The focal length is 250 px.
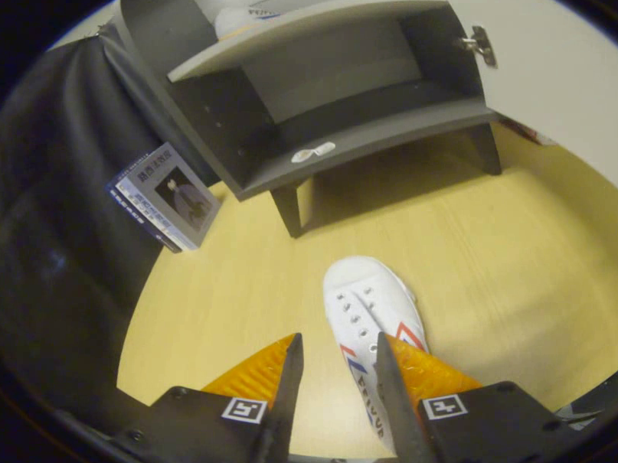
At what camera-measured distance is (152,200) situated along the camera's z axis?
448 millimetres

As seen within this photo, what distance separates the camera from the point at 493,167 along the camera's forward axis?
28.7 cm

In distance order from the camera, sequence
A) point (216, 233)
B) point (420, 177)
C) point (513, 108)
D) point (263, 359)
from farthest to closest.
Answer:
point (216, 233) > point (420, 177) > point (513, 108) > point (263, 359)

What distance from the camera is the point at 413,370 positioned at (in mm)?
91

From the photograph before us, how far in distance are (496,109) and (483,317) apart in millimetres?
263

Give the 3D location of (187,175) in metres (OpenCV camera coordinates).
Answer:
(-0.299, -0.155, 0.546)

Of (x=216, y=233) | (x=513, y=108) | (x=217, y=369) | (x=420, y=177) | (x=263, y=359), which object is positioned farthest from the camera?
(x=216, y=233)

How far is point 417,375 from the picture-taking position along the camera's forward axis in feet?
0.28

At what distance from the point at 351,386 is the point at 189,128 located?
0.35 metres

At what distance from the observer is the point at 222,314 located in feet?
1.12

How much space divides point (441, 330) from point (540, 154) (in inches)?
15.79

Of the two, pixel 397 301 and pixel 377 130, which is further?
pixel 377 130

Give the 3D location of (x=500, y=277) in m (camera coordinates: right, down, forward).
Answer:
(0.196, 0.054, 0.200)

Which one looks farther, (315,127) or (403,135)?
(315,127)

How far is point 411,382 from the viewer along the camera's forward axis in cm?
8.1

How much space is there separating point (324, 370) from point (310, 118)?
1.493ft

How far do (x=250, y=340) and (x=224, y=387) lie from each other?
0.23 metres

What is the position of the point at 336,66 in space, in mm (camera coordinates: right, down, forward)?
(41, -390, 406)

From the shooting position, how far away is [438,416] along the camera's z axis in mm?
48

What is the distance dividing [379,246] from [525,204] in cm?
21.6

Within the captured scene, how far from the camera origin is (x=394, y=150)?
456 millimetres

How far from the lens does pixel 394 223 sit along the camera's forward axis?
1.041ft

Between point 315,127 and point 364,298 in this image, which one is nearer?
point 364,298
